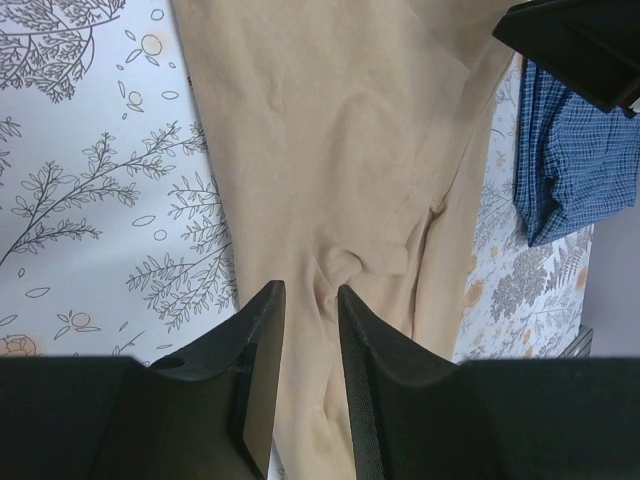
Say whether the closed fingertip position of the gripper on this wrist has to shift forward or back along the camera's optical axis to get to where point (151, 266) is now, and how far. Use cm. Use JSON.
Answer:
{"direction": "forward", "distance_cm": 5.4}

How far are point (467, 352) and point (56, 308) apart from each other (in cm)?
40.4

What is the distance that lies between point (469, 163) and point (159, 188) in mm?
267

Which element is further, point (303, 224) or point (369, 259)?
point (369, 259)

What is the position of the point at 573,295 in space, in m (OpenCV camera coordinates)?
(0.418, 0.083, 0.621)

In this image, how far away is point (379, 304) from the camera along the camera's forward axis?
0.323 metres

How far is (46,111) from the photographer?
16.2cm

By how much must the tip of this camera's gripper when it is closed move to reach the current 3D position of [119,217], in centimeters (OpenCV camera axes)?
(-9.2, -3.1, 4.0)

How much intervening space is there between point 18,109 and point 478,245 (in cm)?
38.4

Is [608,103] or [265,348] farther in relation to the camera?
[608,103]

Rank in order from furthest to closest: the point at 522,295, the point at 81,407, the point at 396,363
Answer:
the point at 522,295 > the point at 396,363 > the point at 81,407

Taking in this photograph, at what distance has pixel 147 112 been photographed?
7.31 inches

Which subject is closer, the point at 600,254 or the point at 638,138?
the point at 638,138

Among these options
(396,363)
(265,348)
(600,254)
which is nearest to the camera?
(396,363)

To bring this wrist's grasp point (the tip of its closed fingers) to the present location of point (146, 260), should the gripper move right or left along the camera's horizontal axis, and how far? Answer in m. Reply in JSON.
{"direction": "left", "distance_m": 0.084}

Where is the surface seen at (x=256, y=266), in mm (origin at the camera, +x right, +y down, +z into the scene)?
(-34, 14, 239)

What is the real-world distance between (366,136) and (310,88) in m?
0.056

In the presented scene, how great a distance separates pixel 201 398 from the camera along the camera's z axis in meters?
0.045

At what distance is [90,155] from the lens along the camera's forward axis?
0.176 m

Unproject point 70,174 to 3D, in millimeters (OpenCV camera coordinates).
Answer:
(-107, -31, 172)

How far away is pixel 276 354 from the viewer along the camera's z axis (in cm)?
12.3

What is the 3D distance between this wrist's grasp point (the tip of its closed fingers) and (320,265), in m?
0.120

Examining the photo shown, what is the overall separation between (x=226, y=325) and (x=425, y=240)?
271mm

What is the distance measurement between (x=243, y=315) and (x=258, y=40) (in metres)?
0.166

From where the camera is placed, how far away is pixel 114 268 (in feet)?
0.633

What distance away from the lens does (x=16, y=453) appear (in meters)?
0.029

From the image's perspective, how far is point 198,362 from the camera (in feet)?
0.243
